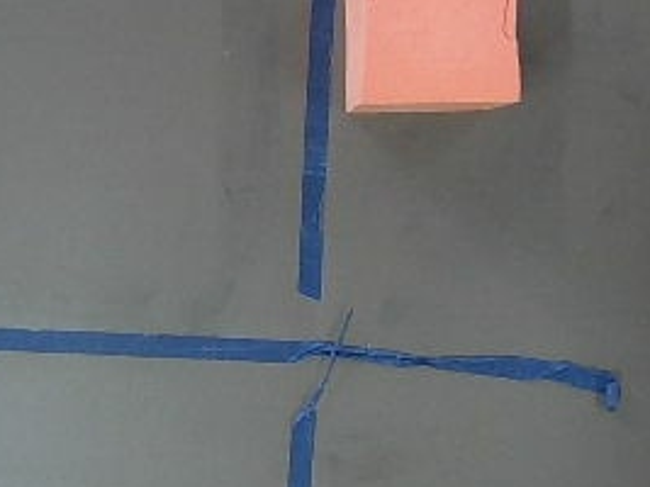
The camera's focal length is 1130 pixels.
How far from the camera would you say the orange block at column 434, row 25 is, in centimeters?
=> The camera is 42 centimeters from the orange block at column 434, row 25.
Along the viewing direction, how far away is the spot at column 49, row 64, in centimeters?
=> That's 47 centimeters.
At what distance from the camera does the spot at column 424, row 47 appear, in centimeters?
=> That's 42 centimeters.
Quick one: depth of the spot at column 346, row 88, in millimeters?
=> Estimated at 470 millimeters.
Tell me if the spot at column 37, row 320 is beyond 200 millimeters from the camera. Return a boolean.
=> True
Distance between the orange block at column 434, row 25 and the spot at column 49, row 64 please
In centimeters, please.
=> It comes to 16 centimeters.
